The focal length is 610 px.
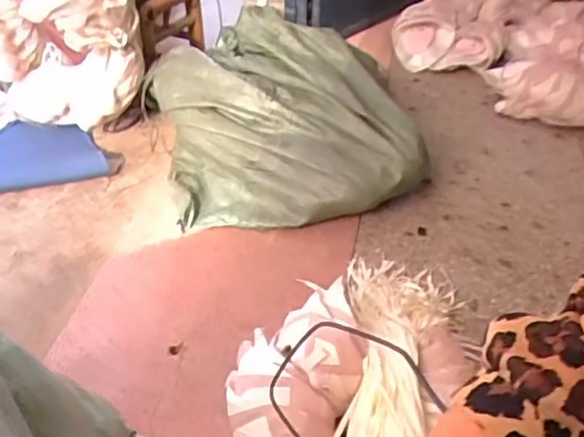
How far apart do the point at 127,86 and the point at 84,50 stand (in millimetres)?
136

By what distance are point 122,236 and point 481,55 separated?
1384 millimetres

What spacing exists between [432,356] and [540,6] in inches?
68.01

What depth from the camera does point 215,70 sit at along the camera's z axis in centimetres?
152.2

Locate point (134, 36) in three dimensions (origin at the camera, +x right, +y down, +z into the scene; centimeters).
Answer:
(-40.5, -46.8, 155.8)

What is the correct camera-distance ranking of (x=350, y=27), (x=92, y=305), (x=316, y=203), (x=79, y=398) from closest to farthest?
1. (x=79, y=398)
2. (x=92, y=305)
3. (x=316, y=203)
4. (x=350, y=27)

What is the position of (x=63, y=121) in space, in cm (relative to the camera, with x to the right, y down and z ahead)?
(-62.6, -26.5, 165.7)

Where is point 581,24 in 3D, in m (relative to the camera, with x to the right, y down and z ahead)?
(0.921, -0.618, 1.955)

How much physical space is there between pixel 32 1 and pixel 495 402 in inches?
60.84

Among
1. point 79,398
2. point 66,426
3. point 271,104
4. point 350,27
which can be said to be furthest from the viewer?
point 350,27

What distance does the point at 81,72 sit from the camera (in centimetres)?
158.4

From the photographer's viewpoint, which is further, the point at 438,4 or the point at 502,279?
the point at 438,4

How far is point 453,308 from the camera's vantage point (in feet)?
3.954

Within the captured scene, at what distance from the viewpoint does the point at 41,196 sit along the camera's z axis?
1.505 meters

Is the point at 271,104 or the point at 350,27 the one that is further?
the point at 350,27

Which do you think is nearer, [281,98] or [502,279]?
[502,279]

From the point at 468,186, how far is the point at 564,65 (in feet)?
1.899

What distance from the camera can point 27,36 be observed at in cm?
156.4

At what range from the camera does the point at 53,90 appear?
5.372 ft

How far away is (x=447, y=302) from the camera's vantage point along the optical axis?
48.04 inches

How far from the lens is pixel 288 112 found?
1.451 metres

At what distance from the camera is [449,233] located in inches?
55.23

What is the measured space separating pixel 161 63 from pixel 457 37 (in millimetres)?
1110
